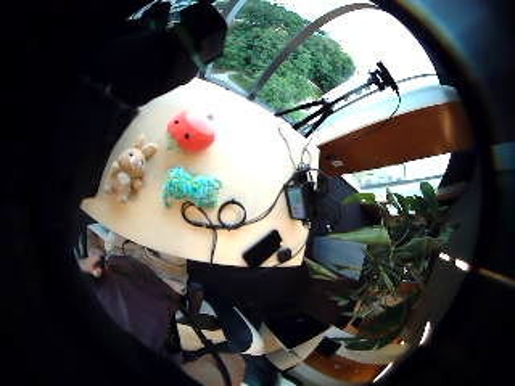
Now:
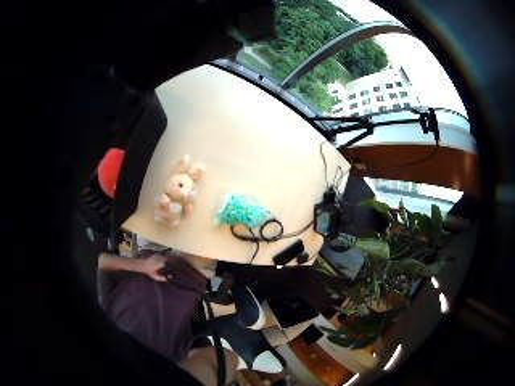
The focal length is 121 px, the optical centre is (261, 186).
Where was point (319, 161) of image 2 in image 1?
[281, 143]
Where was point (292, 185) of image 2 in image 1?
[250, 164]
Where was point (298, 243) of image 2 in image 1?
[273, 235]
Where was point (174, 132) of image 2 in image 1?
[137, 119]
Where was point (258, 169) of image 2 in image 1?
[210, 146]
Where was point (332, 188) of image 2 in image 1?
[300, 168]
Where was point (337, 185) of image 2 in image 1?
[307, 167]
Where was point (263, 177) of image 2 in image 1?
[215, 154]
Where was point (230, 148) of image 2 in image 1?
hidden
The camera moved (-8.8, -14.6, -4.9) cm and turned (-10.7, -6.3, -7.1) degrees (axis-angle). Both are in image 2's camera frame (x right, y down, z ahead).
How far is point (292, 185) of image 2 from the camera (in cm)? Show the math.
In image 1: (250, 164)
Lens distortion: small
Corrected for the turn = (250, 164) rotated by (10.7, 6.3, 7.1) degrees = (268, 139)
Parallax in y = 139 − 185 = -46 px
Pixels from centre = 139 − 186 = -47 px
Depth = (focal length × move down − pixels from centre × move ahead) ÷ parallax = (121 × (-14.6) − (-47) × (-4.9)) ÷ (-46) = (-1766.6 − 230.3) ÷ (-46) = -1996.9 ÷ (-46) = 43.4 cm
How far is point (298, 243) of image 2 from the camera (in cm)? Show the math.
In image 1: (273, 235)
Lens distortion: too large to triangulate
Depth ≈ 46.6 cm
